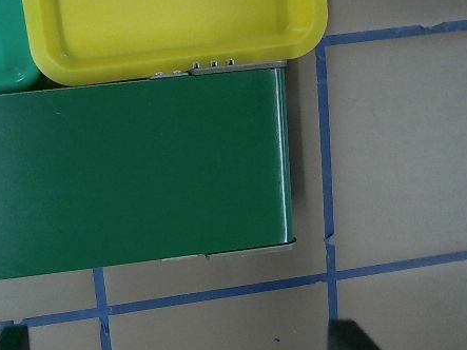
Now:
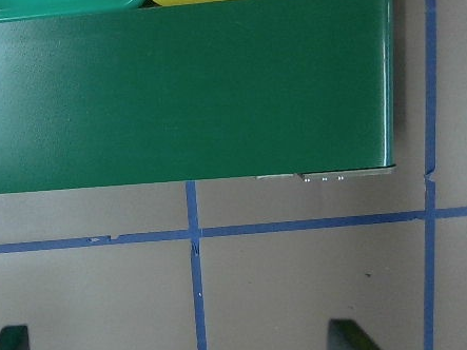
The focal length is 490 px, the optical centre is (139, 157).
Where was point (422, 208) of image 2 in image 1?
[324, 271]
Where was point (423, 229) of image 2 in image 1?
[326, 291]
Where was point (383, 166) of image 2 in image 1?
[284, 242]
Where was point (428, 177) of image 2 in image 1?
[328, 241]
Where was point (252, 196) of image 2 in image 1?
[161, 270]
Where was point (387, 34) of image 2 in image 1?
[281, 115]
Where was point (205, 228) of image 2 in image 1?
[113, 305]
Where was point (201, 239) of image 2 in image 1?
[110, 317]
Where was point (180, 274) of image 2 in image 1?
out of view
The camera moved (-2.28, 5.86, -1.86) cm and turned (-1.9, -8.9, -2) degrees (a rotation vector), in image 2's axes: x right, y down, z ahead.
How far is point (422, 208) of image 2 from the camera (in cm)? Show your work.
Match in image 1: (324, 271)
Lens distortion: small
Corrected for the turn = (324, 271) rotated by (1.9, 8.9, 2) degrees = (411, 270)
Disparity in y = 270 - 208 = 62 px
Pixels from centre = 270 - 157 = 113 px
Depth = (focal length × move down - pixels from centre × move ahead) / disparity = (490 × 5.86 - 113 × (-1.86)) / 62 = (2871.4 - (-210.18)) / 62 = 3081.58 / 62 = 49.7 cm
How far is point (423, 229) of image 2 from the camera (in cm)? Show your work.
Match in image 1: (326, 291)
Lens distortion: small
Corrected for the turn = (326, 291) rotated by (1.9, 8.9, 2) degrees = (412, 291)
Disparity in y = 291 - 229 = 62 px
Pixels from centre = 291 - 157 = 134 px
Depth = (focal length × move down - pixels from centre × move ahead) / disparity = (490 × 5.86 - 134 × (-1.86)) / 62 = (2871.4 - (-249.24)) / 62 = 3120.64 / 62 = 50.3 cm
